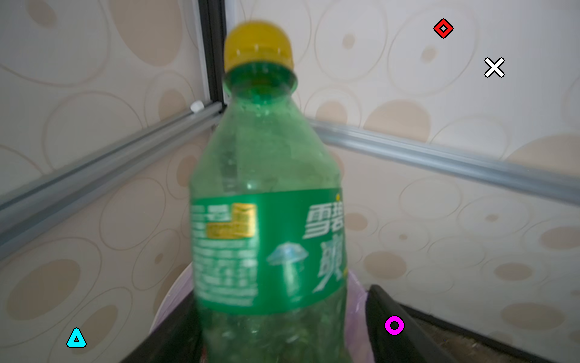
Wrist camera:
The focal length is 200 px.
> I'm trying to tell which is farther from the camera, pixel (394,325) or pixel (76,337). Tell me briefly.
The farther one is pixel (76,337).
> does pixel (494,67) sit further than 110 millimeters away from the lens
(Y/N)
Y
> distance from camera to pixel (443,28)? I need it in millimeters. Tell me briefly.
Estimated at 264 millimeters.
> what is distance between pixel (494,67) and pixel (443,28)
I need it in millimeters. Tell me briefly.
That's roughly 85 millimeters.
